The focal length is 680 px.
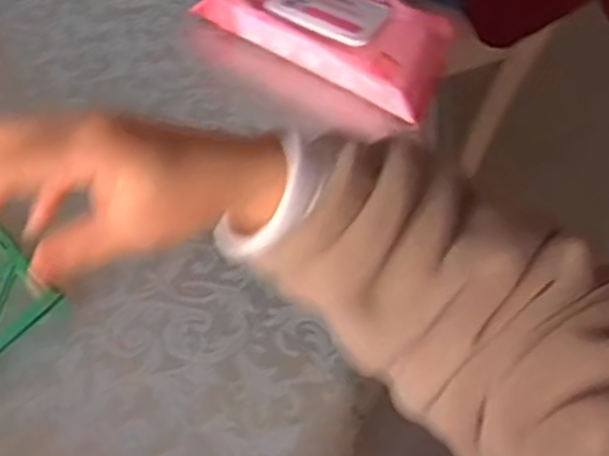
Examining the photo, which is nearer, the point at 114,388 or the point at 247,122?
the point at 114,388

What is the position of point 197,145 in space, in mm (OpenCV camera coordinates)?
(-49, -38, 313)

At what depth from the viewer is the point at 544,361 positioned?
316 millimetres

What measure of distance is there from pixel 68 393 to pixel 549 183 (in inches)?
78.74

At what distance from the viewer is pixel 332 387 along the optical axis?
45.5cm

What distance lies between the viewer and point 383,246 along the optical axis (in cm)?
33.5

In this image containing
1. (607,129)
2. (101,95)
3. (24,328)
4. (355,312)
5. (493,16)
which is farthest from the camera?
(607,129)

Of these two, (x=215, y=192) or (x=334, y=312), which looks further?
(x=334, y=312)

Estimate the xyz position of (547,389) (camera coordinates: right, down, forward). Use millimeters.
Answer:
(94, 64, 314)

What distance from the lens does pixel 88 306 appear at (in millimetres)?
442

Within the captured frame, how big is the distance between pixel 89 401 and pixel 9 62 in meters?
0.31

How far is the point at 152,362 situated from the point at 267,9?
0.31 meters

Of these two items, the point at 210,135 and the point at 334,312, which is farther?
the point at 334,312

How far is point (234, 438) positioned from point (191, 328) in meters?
0.07

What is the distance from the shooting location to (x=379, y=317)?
35.2 centimetres

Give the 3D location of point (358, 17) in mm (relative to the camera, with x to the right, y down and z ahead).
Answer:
(43, -175, 581)

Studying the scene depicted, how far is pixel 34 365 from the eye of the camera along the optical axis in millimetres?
413

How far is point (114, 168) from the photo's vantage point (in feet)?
0.96

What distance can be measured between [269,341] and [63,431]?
5.64 inches

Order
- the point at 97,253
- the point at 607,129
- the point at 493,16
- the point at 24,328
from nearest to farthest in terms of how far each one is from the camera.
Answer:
the point at 97,253 → the point at 24,328 → the point at 493,16 → the point at 607,129

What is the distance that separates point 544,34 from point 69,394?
942mm

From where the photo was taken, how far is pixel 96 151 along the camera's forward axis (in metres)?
0.29

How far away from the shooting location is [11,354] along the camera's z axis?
413mm
